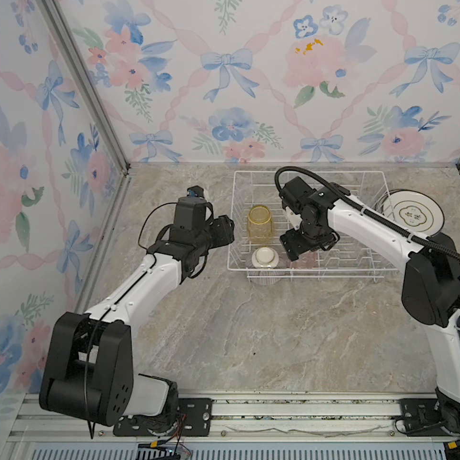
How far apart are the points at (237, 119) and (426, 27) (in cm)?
58.3
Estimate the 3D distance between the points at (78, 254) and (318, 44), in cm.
87.1
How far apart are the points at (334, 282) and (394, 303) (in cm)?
16.0
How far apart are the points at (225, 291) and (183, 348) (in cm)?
17.1
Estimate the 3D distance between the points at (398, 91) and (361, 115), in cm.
12.7
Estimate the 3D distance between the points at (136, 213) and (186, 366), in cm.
49.9
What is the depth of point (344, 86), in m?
1.03
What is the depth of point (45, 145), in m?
0.85
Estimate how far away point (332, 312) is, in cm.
90.7
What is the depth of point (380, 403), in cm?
78.5
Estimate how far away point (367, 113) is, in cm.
111.3
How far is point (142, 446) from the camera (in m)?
0.73
